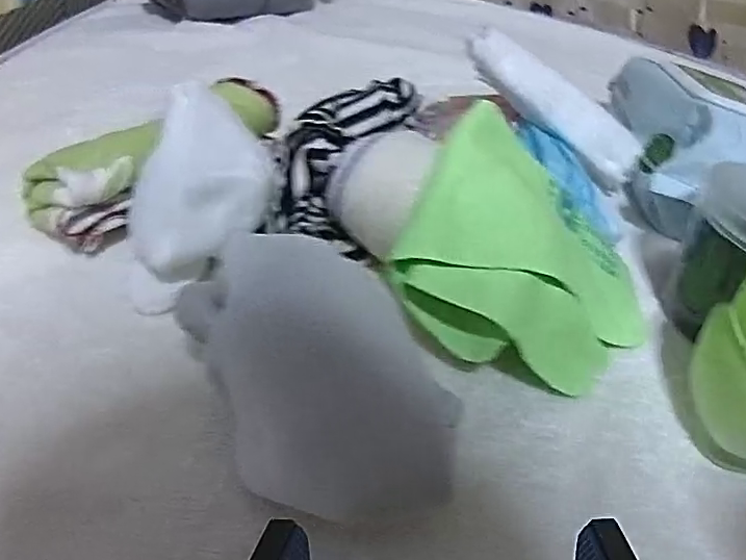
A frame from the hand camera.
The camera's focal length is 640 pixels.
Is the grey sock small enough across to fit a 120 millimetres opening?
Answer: Yes.
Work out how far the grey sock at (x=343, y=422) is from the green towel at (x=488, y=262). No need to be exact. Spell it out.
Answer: Seventy-four millimetres.
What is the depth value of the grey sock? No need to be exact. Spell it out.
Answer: One hundred forty-one millimetres.
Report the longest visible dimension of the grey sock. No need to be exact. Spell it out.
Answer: Seventy-four millimetres.
